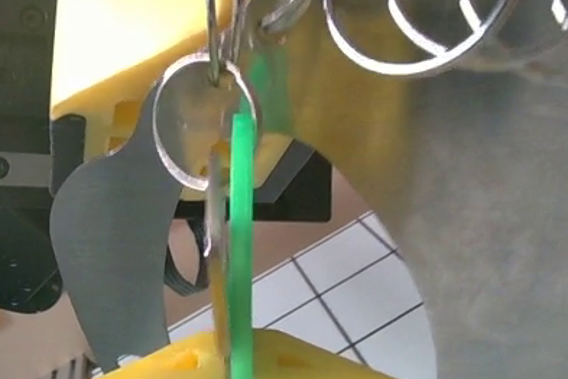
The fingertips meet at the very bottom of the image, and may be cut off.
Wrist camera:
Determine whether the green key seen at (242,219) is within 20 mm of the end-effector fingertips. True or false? false
